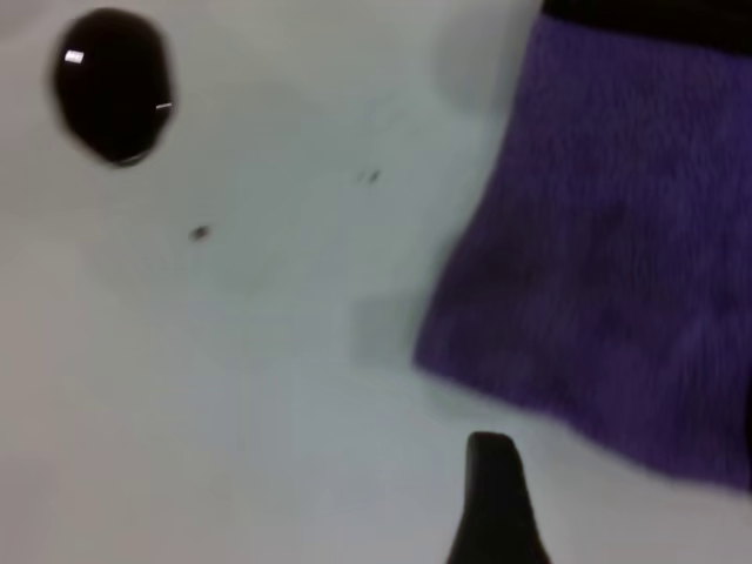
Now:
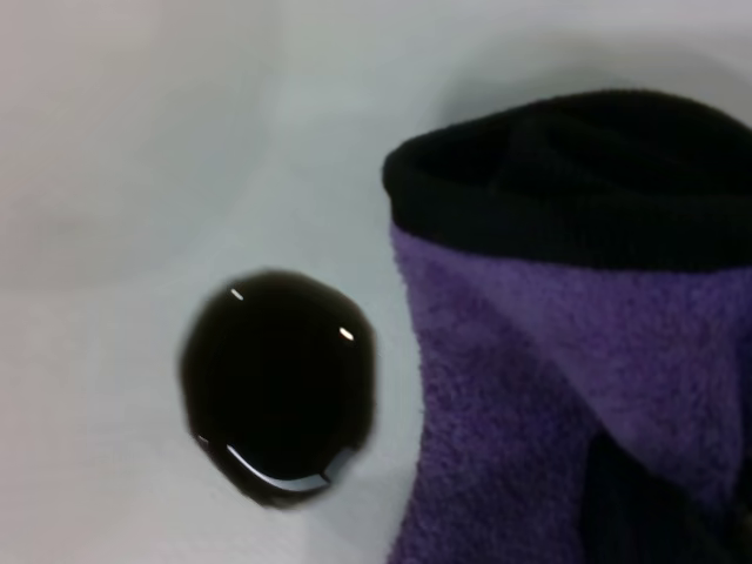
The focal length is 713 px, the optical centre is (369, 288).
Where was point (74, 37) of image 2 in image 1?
out of view
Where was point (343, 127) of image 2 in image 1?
out of view
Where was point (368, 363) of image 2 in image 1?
[165, 79]
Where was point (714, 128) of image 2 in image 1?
out of view
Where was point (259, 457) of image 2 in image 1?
[111, 158]
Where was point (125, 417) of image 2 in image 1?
[21, 149]
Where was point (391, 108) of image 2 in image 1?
out of view
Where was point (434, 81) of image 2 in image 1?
out of view
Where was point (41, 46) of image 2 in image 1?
out of view
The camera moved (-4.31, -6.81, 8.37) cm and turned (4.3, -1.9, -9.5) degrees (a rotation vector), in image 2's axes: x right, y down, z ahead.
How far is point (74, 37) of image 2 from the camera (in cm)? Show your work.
Same point in image 1: out of view, so can't triangulate
Depth by eye ≈ 13.6 cm
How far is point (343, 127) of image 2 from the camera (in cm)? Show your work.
Same point in image 1: out of view, so can't triangulate
Depth by eye ≈ 13.0 cm
